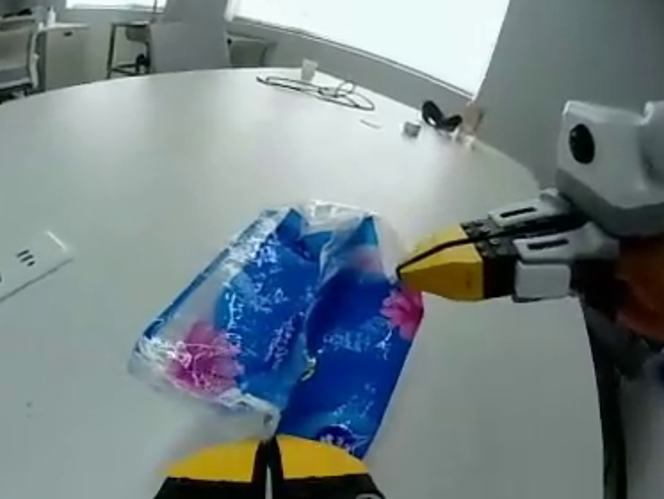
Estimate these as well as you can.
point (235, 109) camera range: 78 centimetres
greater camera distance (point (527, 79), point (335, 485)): point (527, 79)
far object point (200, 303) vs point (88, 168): point (88, 168)
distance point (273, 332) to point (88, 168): 42 centimetres
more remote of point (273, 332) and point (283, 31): point (283, 31)
